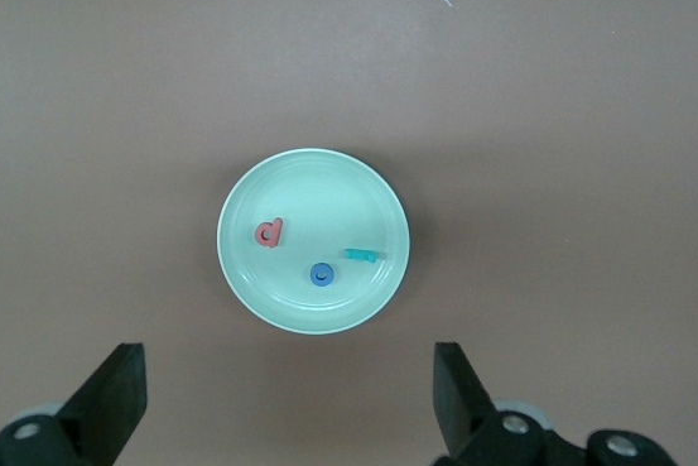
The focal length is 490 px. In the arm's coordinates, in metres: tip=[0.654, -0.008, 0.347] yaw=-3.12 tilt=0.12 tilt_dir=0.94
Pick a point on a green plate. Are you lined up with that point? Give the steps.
Green plate: pixel (333, 203)
Where the gripper would land: (336, 167)
Offset right in the picture ~ -0.003 m
Offset up in the picture ~ -0.040 m
Picture right, in the arm's axes = (cos(yaw), sin(yaw)) = (cos(-3.12), sin(-3.12)) = (-1.000, -0.022)
Picture up, in the arm's axes = (-sin(yaw), cos(yaw)) = (0.022, -1.000)
Move = offset right * picture right + offset up * picture up = -0.003 * (-1.000, -0.022) + (-0.040) * (0.022, -1.000) = (0.002, 0.040) m
New position = tip + move = (0.654, -0.008) + (0.002, 0.040) = (0.656, 0.032) m
Distance to move = sqrt(0.002**2 + 0.040**2) = 0.040 m
Lined up (within 0.02 m)? 0.040 >= 0.02, so no
